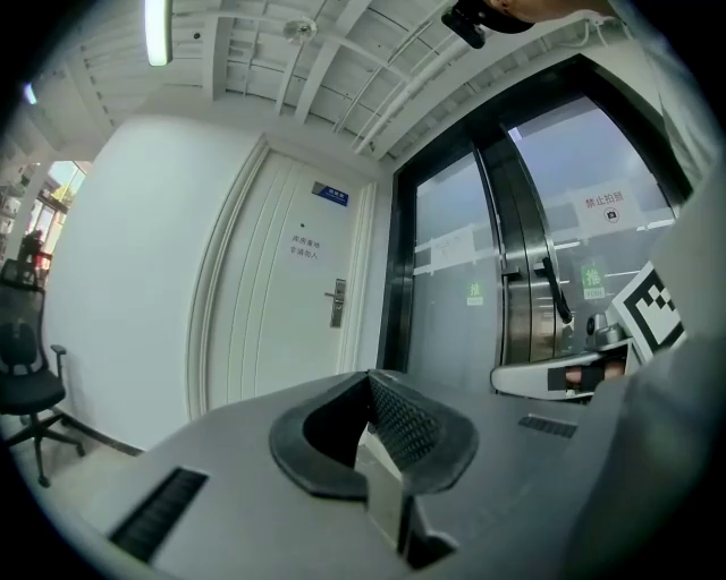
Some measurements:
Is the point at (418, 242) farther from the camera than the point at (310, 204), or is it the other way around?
The point at (418, 242)
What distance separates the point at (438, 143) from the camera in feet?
Roughly 3.7 ft
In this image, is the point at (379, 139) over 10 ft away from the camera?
No
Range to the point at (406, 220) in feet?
Roughly 4.6 ft
